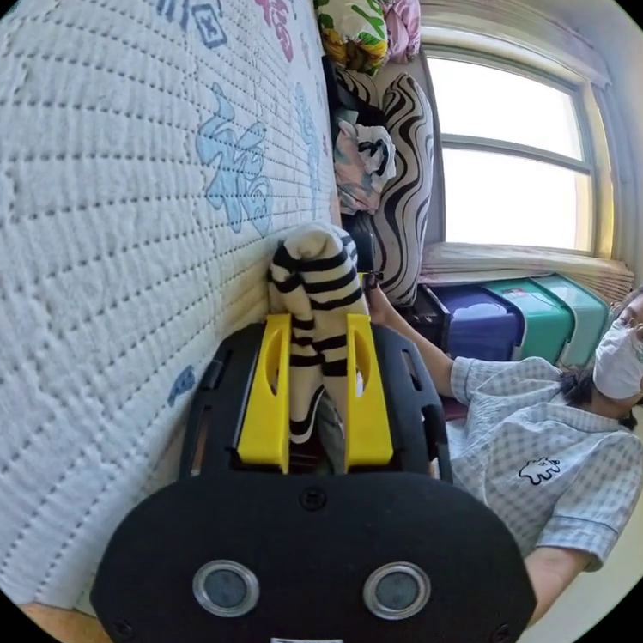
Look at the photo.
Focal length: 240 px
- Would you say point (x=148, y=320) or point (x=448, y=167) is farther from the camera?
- That would be point (x=448, y=167).
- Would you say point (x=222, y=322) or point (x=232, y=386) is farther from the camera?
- That would be point (x=222, y=322).
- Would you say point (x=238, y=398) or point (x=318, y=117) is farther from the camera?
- That would be point (x=318, y=117).
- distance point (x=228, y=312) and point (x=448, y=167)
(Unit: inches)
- They're about 75.2 inches apart.
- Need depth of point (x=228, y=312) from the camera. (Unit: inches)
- It's roughly 4.8 inches from the lens.
